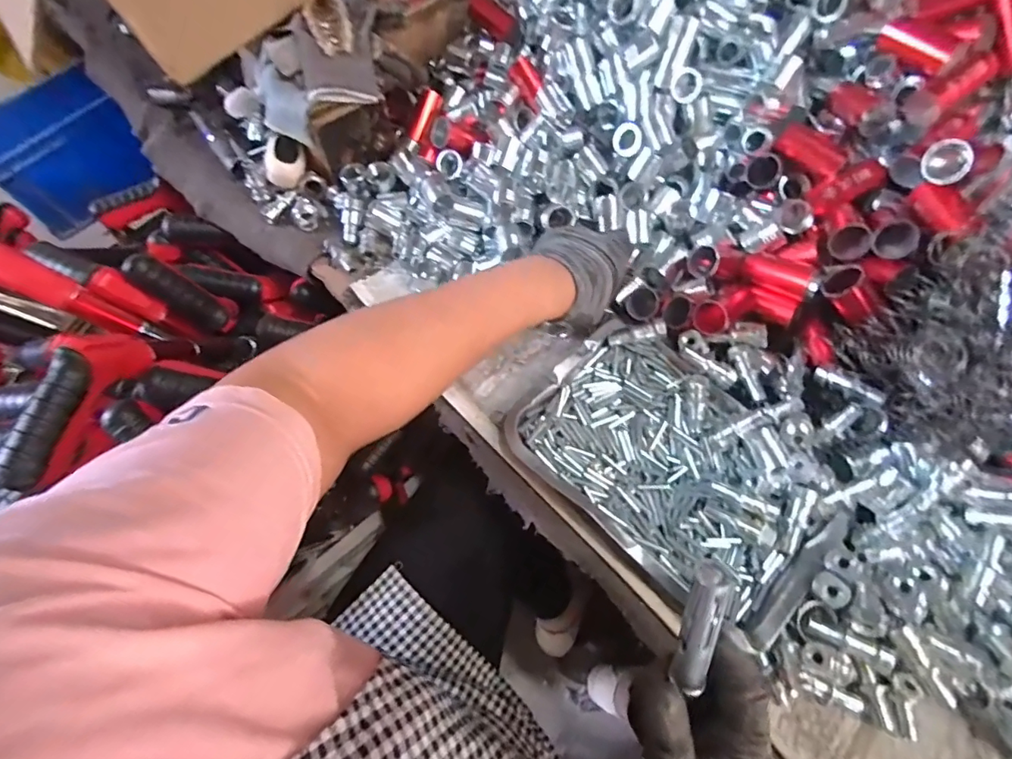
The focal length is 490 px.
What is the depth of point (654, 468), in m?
0.389
